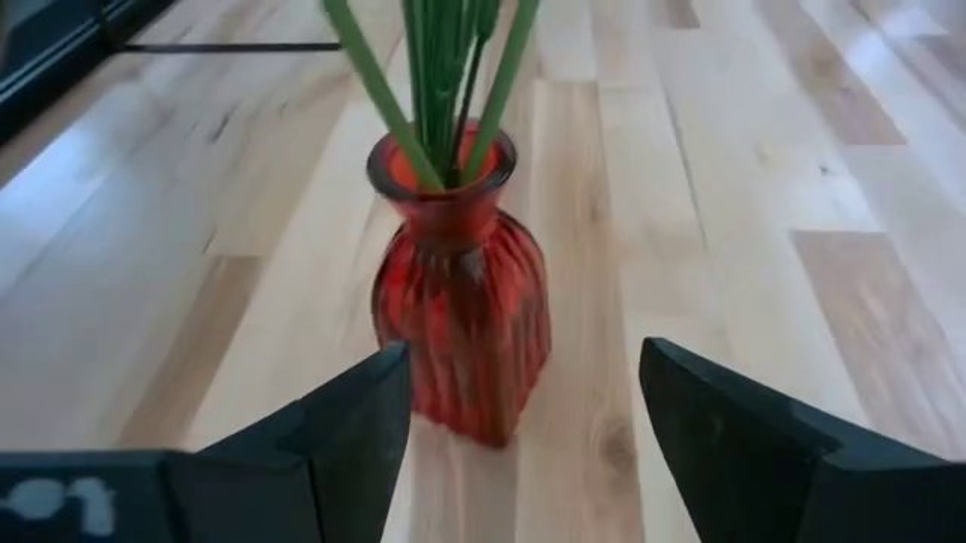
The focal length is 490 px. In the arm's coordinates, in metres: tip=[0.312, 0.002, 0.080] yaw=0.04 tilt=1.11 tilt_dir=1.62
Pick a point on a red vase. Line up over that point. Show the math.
Red vase: pixel (456, 303)
Going straight down, the gripper lands at: (523, 500)
Offset right in the image ≈ -0.020 m
Offset up in the image ≈ 0.031 m
Image right, in the arm's axes = (cos(yaw), sin(yaw)) = (cos(0.04), sin(0.04)) = (0.999, 0.040)
Image up, in the arm's axes = (-sin(yaw), cos(yaw)) = (-0.040, 0.999)
Move = offset right * image right + offset up * image up = -0.020 * (0.999, 0.040) + 0.031 * (-0.040, 0.999) = (-0.021, 0.030) m
Goal = tip + move = (0.312, 0.002) + (-0.021, 0.030) = (0.291, 0.032) m
Length of the move = sqrt((-0.021)^2 + 0.030^2) = 0.037 m
Already lined up (within 0.02 m)? 0.037 >= 0.02, so no
